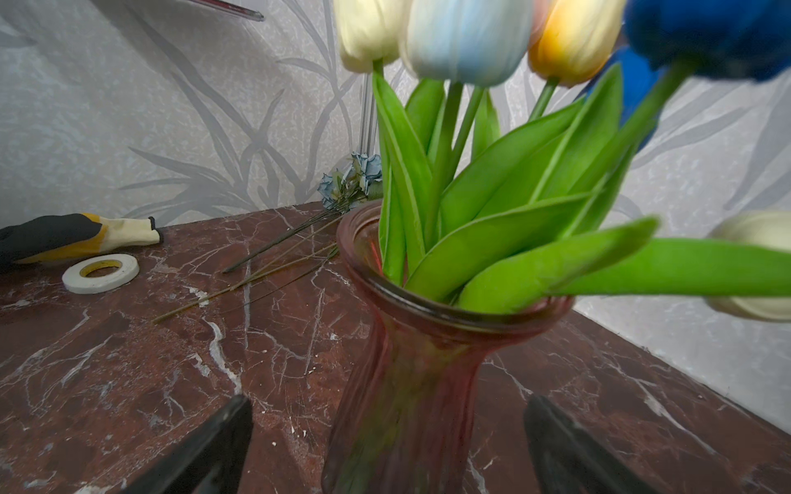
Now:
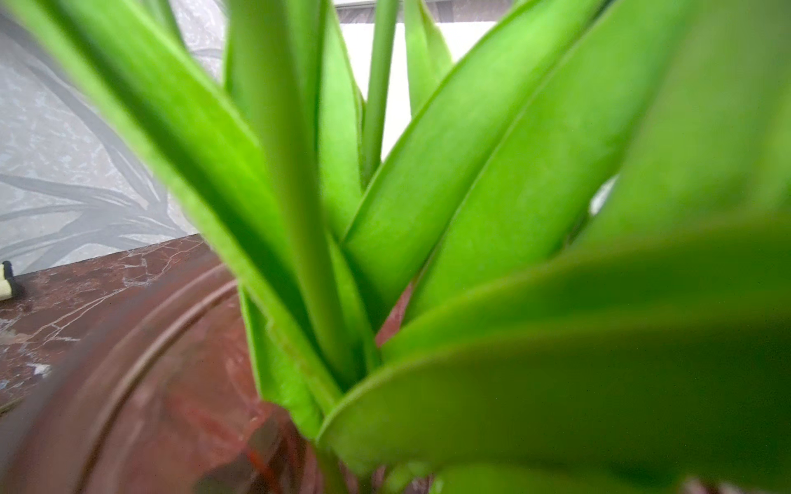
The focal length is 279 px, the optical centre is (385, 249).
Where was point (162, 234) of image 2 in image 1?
[241, 207]
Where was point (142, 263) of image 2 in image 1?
[237, 227]
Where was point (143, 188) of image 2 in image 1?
[233, 169]
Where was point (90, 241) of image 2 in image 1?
[192, 208]
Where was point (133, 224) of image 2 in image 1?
[222, 198]
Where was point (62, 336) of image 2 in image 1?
[199, 271]
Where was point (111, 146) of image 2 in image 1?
[215, 134]
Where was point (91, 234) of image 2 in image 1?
[193, 202]
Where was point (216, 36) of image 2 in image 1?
[297, 47]
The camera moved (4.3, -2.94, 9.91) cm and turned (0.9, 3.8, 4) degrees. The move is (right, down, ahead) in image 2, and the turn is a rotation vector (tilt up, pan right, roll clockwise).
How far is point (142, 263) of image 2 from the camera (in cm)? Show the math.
Match in image 1: (237, 227)
Lens distortion: small
Corrected for the turn = (237, 227) rotated by (-0.9, -3.8, -4) degrees = (211, 242)
Disparity in x = 211 - 142 = 69 px
Pixels from centre = 211 - 385 = -174 px
Depth = (focal length * move right - pixels from centre * move ahead) / disparity = (279 * 4.3 - (-174) * 9.91) / 69 = (1199.7 - (-1724.34)) / 69 = 2924.04 / 69 = 42.4 cm
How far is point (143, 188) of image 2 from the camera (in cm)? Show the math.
Match in image 1: (233, 169)
Lens distortion: small
Corrected for the turn = (233, 169) rotated by (-0.9, -3.8, -4) degrees = (203, 182)
Disparity in x = 203 - 143 = 60 px
Pixels from centre = 203 - 385 = -182 px
Depth = (focal length * move right - pixels from centre * move ahead) / disparity = (279 * 4.3 - (-182) * 9.91) / 60 = (1199.7 - (-1803.62)) / 60 = 3003.32 / 60 = 50.1 cm
